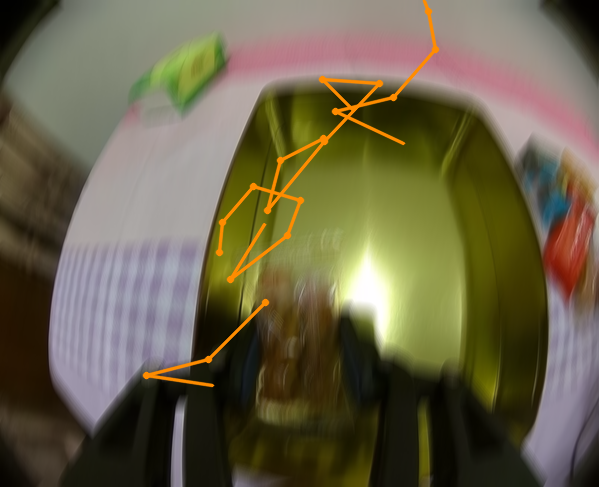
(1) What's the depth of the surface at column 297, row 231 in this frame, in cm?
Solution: 14.4
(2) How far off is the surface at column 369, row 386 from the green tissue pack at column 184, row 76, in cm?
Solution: 34.4
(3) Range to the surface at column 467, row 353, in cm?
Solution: 10.0
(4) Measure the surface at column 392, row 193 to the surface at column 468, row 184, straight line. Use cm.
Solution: 7.0
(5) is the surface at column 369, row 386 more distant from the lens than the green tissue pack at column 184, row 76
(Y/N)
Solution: N.
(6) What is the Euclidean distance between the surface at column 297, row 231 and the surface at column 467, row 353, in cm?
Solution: 13.3
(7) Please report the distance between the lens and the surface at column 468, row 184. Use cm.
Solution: 13.8
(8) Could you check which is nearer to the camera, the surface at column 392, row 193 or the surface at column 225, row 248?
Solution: surface at column 225, row 248
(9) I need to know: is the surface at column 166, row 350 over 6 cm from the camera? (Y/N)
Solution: Y.
